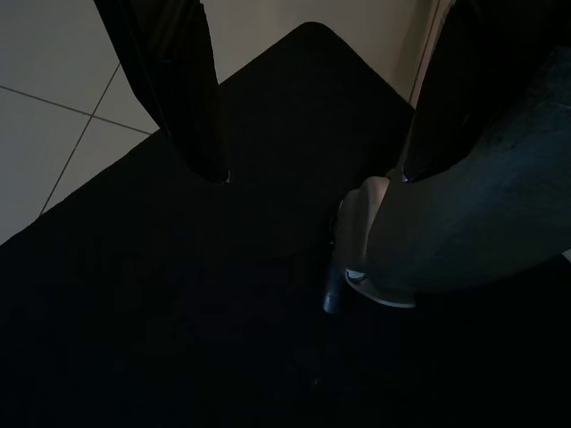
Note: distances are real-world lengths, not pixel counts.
the spot at (393, 21) → the spot at (149, 34) length: 0.922 m.
depth of the spot at (407, 40): 0.819 m.
the spot at (161, 119) distance from lens: 0.078 m.
closer to camera (the spot at (393, 21) vs the spot at (149, 34)): The spot at (149, 34).
the spot at (389, 13) z-depth: 0.842 m.
the spot at (396, 37) observed depth: 0.818 m.
